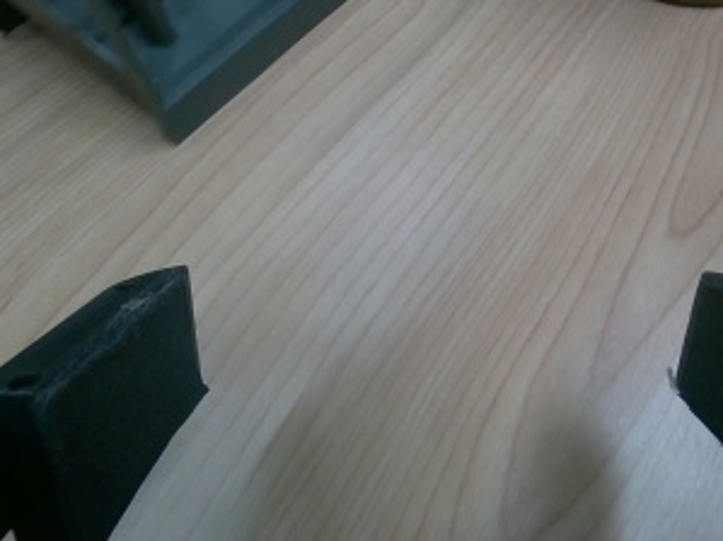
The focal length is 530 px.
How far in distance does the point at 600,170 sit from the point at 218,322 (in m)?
0.11

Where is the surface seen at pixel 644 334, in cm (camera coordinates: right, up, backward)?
(6.9, -1.6, -12.4)

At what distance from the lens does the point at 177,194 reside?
0.511 feet

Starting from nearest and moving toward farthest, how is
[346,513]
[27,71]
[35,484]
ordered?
[35,484] → [346,513] → [27,71]

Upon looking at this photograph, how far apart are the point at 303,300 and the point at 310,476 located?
4.3 cm

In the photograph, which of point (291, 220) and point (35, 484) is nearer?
point (35, 484)

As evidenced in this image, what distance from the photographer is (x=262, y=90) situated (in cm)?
17.4

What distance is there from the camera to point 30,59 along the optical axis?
0.621 ft

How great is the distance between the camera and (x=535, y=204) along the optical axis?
145 mm

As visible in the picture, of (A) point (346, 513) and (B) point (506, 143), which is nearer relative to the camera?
(A) point (346, 513)

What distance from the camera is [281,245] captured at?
0.14 metres

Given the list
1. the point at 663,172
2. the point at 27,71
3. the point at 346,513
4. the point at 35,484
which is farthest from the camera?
the point at 27,71

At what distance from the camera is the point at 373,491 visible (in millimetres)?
114

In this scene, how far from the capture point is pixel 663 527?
4.09 inches

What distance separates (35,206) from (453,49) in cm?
14.0

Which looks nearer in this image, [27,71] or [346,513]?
[346,513]

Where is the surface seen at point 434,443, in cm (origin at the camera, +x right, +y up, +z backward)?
(1.6, -3.9, -11.7)

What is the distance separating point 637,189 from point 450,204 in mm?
53

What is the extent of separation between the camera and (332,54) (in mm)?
180

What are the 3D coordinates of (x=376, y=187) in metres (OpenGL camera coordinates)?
(0.004, 0.024, -0.152)

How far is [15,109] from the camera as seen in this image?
0.18m

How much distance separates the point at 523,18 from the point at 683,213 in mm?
91

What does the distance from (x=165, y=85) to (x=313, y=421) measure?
0.10 metres
